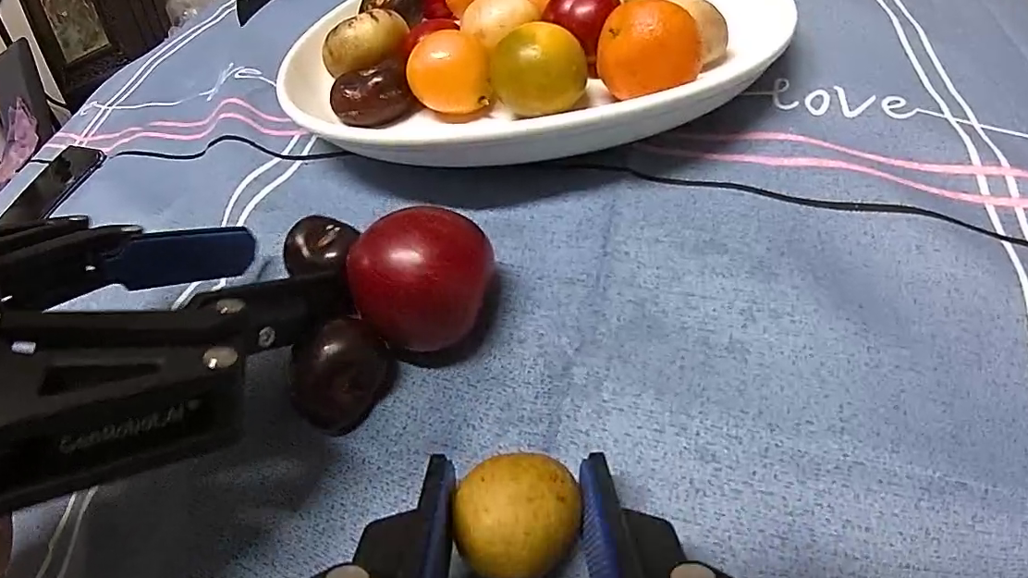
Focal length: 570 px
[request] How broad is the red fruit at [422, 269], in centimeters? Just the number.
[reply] 4.0
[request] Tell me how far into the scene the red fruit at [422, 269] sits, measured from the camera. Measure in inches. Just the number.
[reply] 5.7
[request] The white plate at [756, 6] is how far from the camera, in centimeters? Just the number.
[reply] 22.7
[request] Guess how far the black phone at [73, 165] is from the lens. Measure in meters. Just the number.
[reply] 0.335
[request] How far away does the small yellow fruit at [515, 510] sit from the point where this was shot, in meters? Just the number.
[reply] 0.106
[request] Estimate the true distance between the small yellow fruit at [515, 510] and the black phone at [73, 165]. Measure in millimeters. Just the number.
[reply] 451
